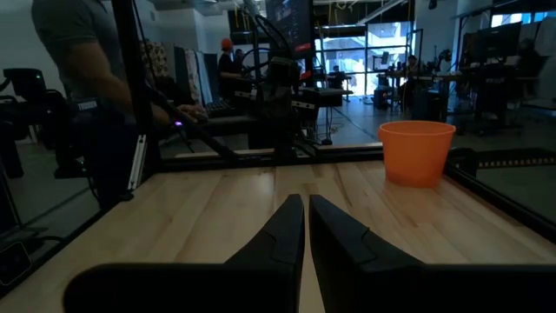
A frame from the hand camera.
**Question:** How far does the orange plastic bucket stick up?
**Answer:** Its top is 11 cm up.

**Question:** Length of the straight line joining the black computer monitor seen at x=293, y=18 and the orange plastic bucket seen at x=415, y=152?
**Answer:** It comes to 92 cm.

